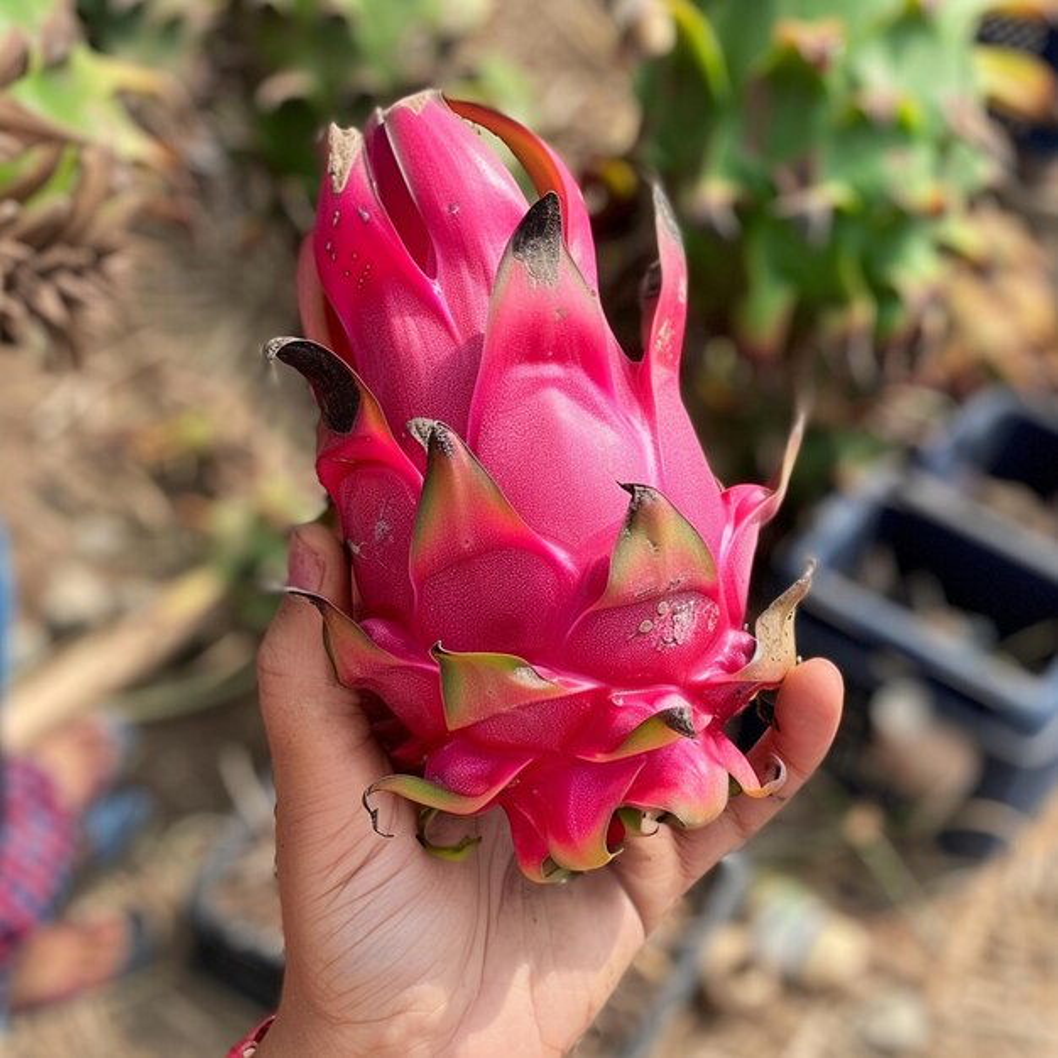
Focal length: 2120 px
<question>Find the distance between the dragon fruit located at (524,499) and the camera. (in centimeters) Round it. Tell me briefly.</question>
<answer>Looks like 42 cm.</answer>
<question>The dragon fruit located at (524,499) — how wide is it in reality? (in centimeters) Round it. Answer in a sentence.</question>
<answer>I'd estimate 10 cm.</answer>
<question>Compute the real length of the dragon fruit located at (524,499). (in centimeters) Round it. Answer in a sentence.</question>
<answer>It comes to about 16 cm.</answer>
